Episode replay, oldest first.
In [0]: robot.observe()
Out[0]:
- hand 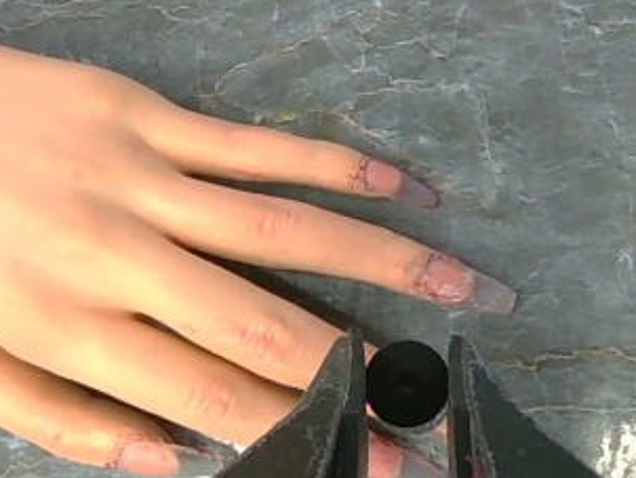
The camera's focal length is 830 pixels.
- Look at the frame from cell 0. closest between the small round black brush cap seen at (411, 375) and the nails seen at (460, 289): the small round black brush cap
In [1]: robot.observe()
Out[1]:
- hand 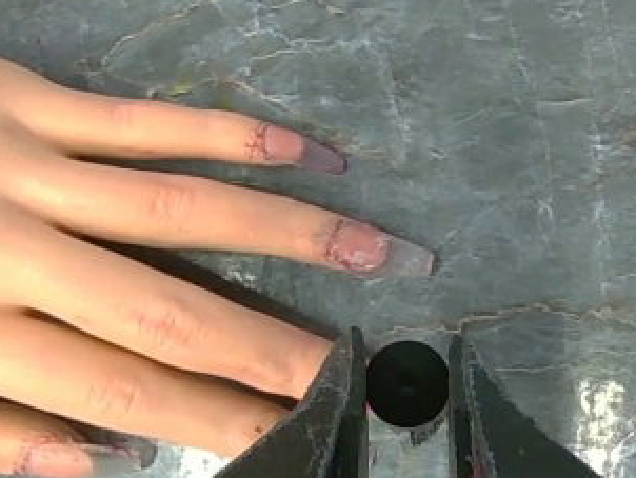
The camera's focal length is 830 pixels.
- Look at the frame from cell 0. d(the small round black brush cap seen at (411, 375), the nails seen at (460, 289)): 2.4 inches
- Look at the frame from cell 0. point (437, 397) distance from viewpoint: 5.2 inches
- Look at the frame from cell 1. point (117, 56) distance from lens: 8.3 inches
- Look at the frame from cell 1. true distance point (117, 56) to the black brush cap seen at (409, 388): 4.9 inches
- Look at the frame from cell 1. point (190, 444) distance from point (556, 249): 3.6 inches
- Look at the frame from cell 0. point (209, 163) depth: 7.8 inches
